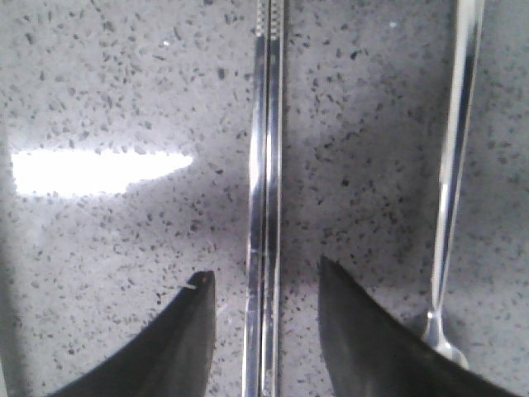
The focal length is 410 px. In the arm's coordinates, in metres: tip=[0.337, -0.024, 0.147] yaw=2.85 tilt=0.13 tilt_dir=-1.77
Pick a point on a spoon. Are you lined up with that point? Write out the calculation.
Spoon: pixel (469, 18)
Spot straight below the gripper: (272, 256)
Error right in the picture ≈ 0.064 m
Error up in the picture ≈ 0.079 m
Picture right, in the arm's axes = (cos(yaw), sin(yaw)) = (cos(2.85), sin(2.85)) = (-0.958, 0.287)
Picture up, in the arm's axes = (-sin(yaw), cos(yaw)) = (-0.287, -0.958)
Move = error right × picture right + error up × picture up = 0.064 × (-0.958, 0.287) + 0.079 × (-0.287, -0.958) = (-0.084, -0.057) m
Target = tip + move = (0.337, -0.024) + (-0.084, -0.057) = (0.253, -0.081) m
Length of the move = √((-0.084)² + (-0.057)²) = 0.102 m
Lined up (within 0.02 m)? 0.102 ≥ 0.02, so no
